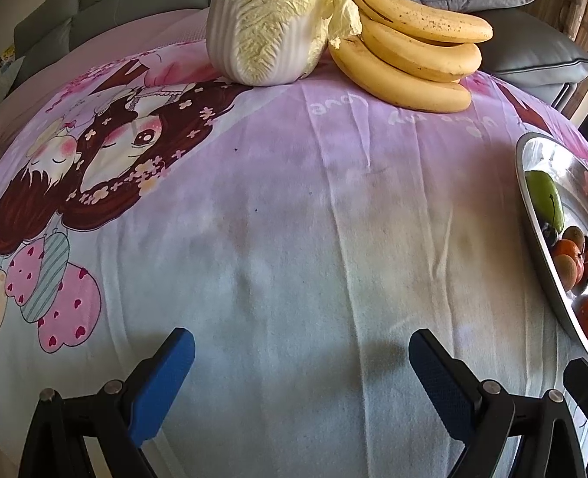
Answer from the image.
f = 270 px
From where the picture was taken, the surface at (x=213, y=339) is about 4.6 in away.
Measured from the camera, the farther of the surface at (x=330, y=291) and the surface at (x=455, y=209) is the surface at (x=455, y=209).
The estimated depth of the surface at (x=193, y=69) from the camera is 10.2 in.
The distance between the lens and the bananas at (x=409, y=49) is 6.9 in.
